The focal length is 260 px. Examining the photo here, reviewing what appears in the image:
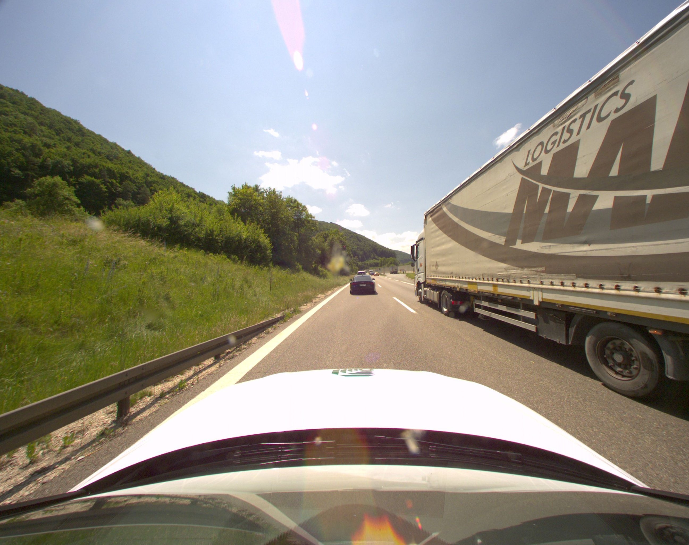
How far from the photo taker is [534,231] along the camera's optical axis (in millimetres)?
4478

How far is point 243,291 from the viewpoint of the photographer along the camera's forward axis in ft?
45.7

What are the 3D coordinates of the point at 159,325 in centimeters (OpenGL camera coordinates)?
(-525, -149, -712)

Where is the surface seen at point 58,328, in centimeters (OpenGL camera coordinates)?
(-613, -119, -543)

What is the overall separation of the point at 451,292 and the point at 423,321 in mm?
1401

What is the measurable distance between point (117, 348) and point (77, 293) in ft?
8.95

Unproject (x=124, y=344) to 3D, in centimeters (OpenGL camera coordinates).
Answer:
(-441, -143, -505)

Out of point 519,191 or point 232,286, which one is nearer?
point 519,191

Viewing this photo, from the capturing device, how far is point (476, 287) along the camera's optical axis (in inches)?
260

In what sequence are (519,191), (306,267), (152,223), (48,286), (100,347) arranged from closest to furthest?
1. (519,191)
2. (100,347)
3. (48,286)
4. (152,223)
5. (306,267)

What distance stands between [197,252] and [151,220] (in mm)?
4016

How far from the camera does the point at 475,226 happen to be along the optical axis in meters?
6.58

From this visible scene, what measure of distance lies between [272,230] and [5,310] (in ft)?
98.9

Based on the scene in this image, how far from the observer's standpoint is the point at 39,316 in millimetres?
5386

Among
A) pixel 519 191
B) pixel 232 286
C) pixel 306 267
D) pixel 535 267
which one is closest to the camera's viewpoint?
pixel 535 267

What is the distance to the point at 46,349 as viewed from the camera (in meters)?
4.55

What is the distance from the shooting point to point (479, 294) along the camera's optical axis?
6.56 metres

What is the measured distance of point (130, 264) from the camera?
9952 mm

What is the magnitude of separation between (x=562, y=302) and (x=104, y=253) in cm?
1389

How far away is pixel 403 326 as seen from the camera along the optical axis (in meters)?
7.25

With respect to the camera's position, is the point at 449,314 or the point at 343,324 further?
the point at 449,314

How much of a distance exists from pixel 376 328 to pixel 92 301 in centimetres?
759

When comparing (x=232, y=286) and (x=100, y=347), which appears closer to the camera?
(x=100, y=347)
